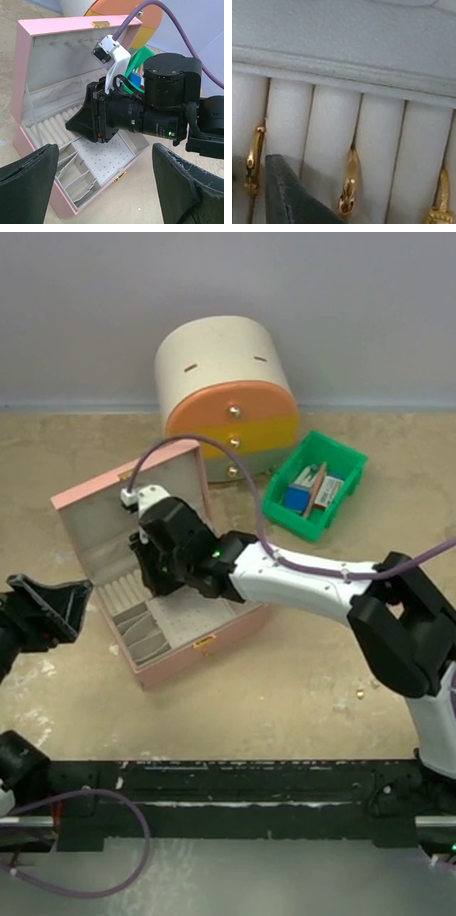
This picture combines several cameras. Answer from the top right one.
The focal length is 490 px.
- How far away from the viewer does the point at column 242, row 223 sit, in cm? Roughly is fine.
- 15 cm.
- Please determine how far apart the point at column 353, row 17 and the point at column 274, row 40 are. Give it in cm. Roughly is fine.
- 2 cm.
- the depth at the point at column 274, row 40, in cm? Roughly is fine.
- 13 cm.
- Tell me how far into the scene the point at column 320, row 192 sits, measured from the camera. Give it in cm. Roughly is fine.
- 15 cm.
- Estimate depth: the point at column 353, row 17. Give it in cm. Roughly is fine.
- 13 cm.
- Estimate how far from the lens the point at column 301, row 58 is. Give it in cm. Roughly is fine.
- 13 cm.
